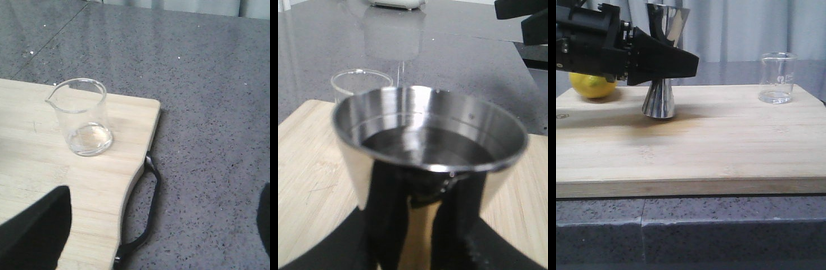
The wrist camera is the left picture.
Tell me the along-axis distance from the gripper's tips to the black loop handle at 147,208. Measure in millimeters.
Around 110 millimeters
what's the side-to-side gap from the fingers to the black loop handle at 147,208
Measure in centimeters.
1.9 centimeters to the left
